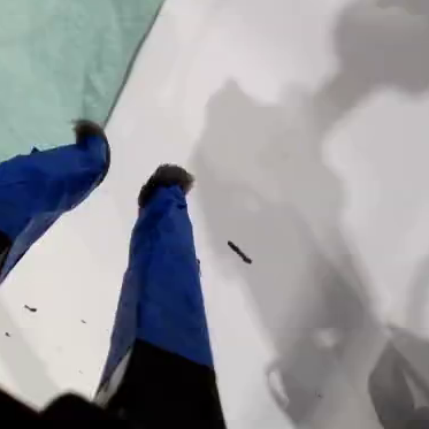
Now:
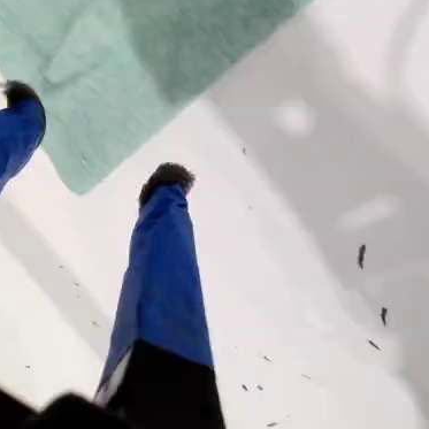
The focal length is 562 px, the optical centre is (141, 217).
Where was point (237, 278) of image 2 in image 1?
[105, 257]
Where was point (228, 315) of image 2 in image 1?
[100, 296]
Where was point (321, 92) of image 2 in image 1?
[146, 92]
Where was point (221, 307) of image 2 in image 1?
[95, 289]
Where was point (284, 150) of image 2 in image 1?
[129, 138]
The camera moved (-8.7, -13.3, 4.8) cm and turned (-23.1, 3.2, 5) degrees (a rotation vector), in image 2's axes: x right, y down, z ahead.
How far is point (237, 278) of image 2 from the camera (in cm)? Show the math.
Same point in image 1: (105, 257)
Lens distortion: small
With the camera's turn undone = (105, 257) rotated by (23.1, -3.2, -5) degrees = (64, 28)
Shift in y = 28 - 278 = -250 px
Pixels from centre = 28 - 217 = -189 px
Depth = (focal length * move down - pixels from centre * move ahead) / shift = (562 * (-13.3) - (-189) * 4.8) / (-250) = (-7474.6 - (-907.2)) / (-250) = -6567.4 / (-250) = 26.3 cm
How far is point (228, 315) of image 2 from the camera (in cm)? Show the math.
Same point in image 1: (100, 296)
Lens distortion: small
With the camera's turn undone = (100, 296) rotated by (23.1, -3.2, -5) degrees = (64, 70)
Shift in y = 70 - 315 = -245 px
Pixels from centre = 70 - 217 = -147 px
Depth = (focal length * move down - pixels from centre * move ahead) / shift = (562 * (-13.3) - (-147) * 4.8) / (-245) = (-7474.6 - (-705.6)) / (-245) = -6769 / (-245) = 27.6 cm
